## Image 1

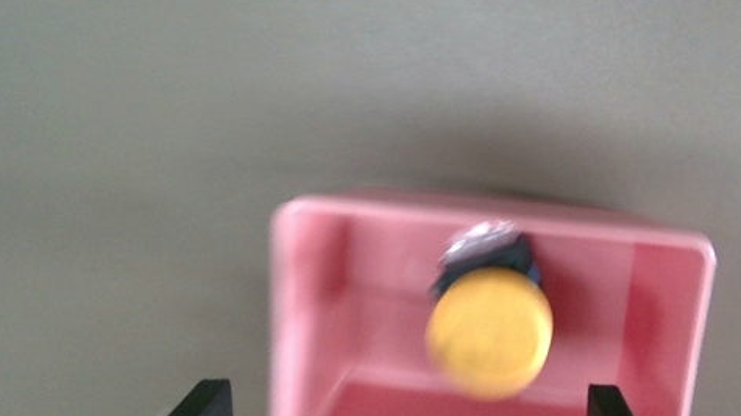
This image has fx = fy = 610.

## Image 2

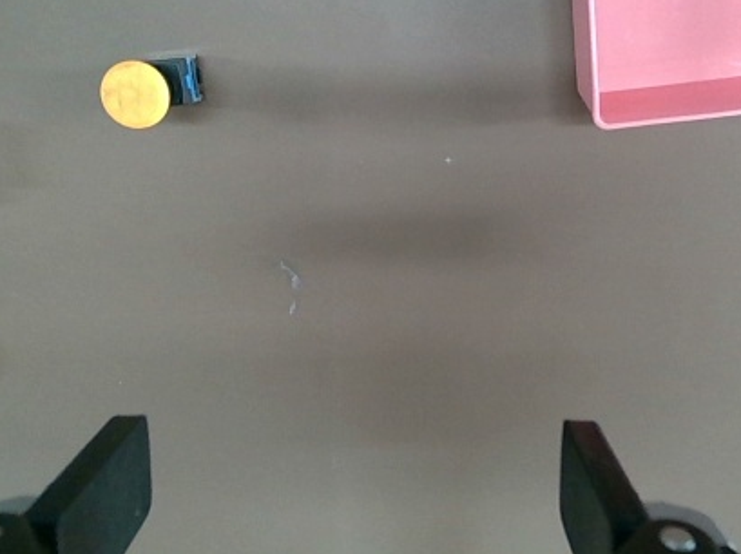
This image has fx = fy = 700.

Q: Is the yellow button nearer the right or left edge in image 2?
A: Left.
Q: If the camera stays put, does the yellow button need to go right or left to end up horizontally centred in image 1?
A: Left.
